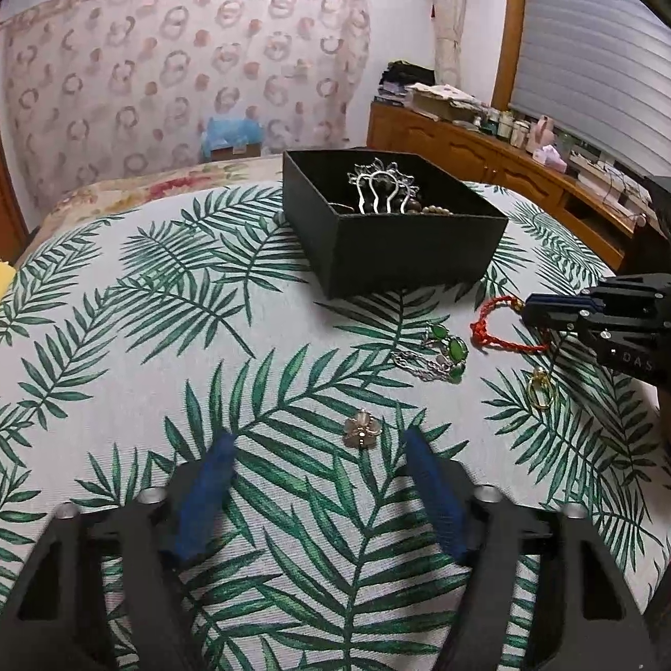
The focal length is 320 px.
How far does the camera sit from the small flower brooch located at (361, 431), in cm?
About 13.5 cm.

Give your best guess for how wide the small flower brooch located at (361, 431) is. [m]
Something like 0.016 m.

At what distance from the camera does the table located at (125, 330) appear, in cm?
Its depth is about 16.3 cm.

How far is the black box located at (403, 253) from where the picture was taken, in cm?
The camera is 17.4 cm from the black box located at (403, 253).

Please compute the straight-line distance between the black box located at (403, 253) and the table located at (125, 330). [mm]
They're about 170 mm apart.

